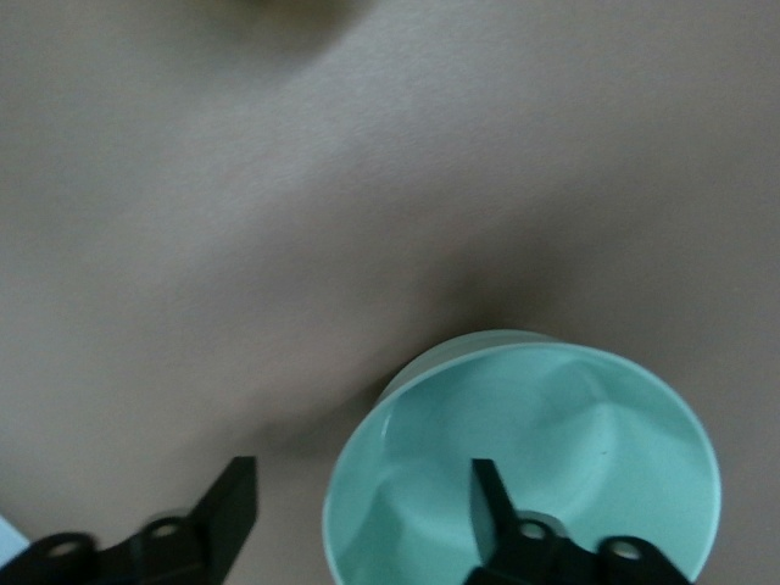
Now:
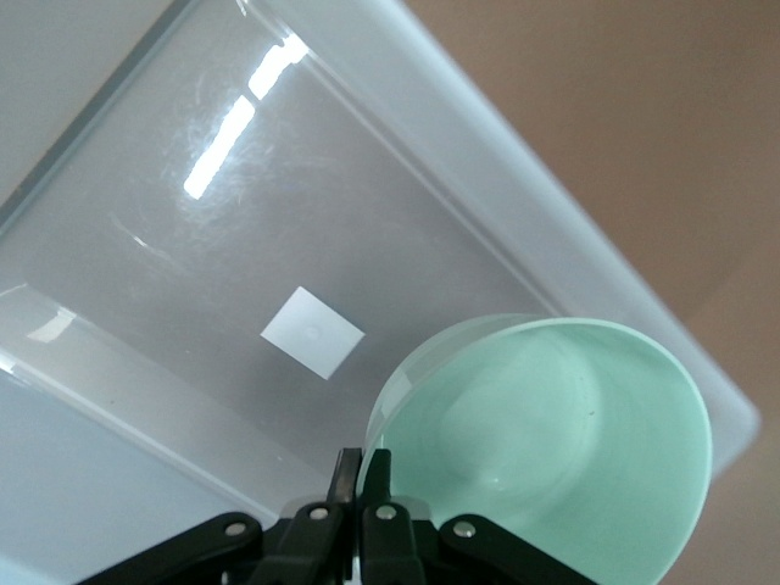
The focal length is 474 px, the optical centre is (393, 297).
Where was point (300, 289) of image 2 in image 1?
out of view
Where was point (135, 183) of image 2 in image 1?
out of view
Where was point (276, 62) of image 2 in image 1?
out of view
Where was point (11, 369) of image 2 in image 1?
out of view
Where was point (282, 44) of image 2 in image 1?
out of view
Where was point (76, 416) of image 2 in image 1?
out of view
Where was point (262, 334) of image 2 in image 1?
out of view
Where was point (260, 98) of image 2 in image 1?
out of view
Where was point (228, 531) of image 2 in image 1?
on the gripper
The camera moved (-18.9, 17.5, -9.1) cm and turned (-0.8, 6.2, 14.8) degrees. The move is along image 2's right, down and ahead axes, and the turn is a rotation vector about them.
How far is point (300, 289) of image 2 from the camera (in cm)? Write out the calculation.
In image 1: out of view, so can't triangulate
Estimated depth ≈ 25.6 cm
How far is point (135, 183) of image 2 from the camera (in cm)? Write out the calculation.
In image 1: out of view, so can't triangulate
Estimated depth ≈ 22.7 cm
